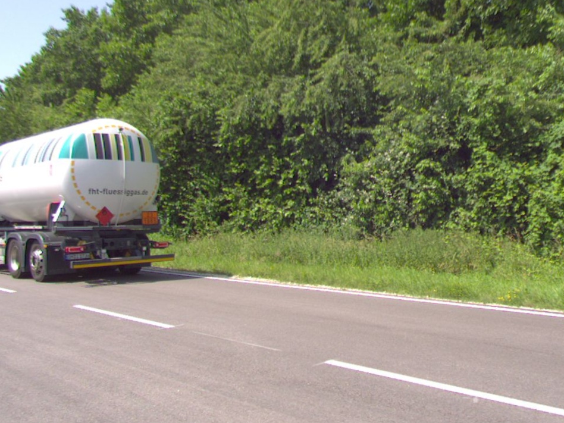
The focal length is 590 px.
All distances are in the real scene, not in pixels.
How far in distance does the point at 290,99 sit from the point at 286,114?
0.54 m

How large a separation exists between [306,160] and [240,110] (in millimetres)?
2867

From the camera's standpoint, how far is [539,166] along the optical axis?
46.7 feet

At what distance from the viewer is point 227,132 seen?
21366 mm

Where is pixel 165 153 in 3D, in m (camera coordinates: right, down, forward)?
(-2.40, -1.19, 12.85)

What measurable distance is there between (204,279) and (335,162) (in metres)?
7.05

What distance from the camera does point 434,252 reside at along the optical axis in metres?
12.9

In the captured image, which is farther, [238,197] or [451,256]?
[238,197]

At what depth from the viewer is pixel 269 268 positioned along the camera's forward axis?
49.2 ft

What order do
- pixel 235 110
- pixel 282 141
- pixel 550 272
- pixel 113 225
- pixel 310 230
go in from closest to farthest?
pixel 550 272 → pixel 113 225 → pixel 310 230 → pixel 282 141 → pixel 235 110

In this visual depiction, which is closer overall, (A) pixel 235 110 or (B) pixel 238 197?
(B) pixel 238 197

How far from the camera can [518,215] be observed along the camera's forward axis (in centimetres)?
1413

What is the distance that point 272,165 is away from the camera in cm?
2083

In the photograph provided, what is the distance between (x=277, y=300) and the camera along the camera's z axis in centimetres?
1053

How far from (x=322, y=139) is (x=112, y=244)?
32.4 feet

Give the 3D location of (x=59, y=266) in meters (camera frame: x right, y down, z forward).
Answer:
(-4.67, 1.13, 13.37)

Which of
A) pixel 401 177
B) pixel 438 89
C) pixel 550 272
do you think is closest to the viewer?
pixel 550 272

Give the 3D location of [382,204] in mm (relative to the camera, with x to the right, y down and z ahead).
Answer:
(2975, -198, 17275)

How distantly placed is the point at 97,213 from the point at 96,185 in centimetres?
66

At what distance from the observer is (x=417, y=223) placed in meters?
16.2

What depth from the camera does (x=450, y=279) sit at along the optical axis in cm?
1235

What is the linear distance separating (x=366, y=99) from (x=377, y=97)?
1.75 ft
